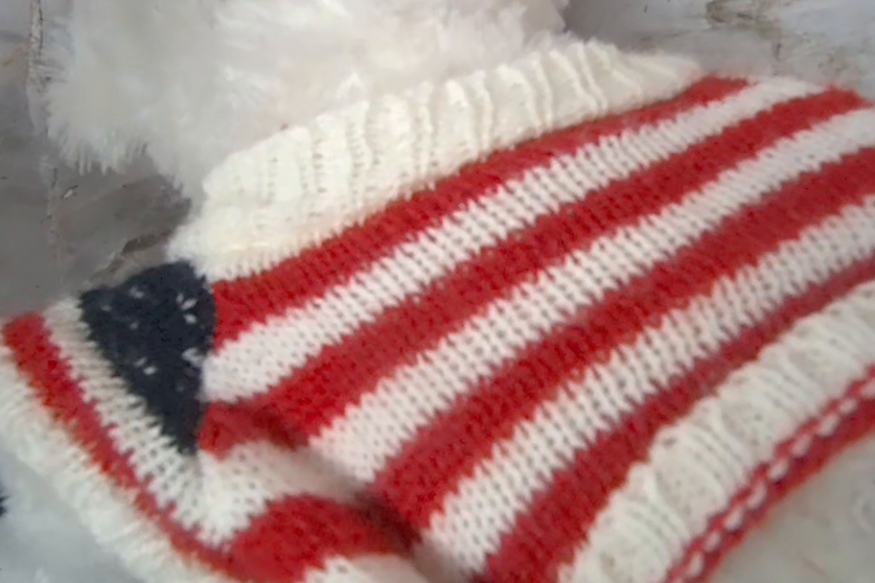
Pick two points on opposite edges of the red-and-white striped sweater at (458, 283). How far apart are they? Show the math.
Physical size ≈ 8.3 cm
Edge pixels: (313, 122), (714, 566)
Size in the image = √((714 − 313)² + (566 − 122)²) = 598 px
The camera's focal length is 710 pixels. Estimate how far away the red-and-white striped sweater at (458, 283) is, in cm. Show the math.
Distance from the camera = focal length × physical size ÷ size in the image = 710 × 8.3 ÷ 598 = 9.9 cm
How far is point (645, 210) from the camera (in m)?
0.104
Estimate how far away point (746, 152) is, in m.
0.108
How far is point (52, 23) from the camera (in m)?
0.261
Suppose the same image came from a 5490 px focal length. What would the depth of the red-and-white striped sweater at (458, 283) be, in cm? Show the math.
Distance from the camera = focal length × physical size ÷ size in the image = 5490 × 8.3 ÷ 598 = 76.2 cm
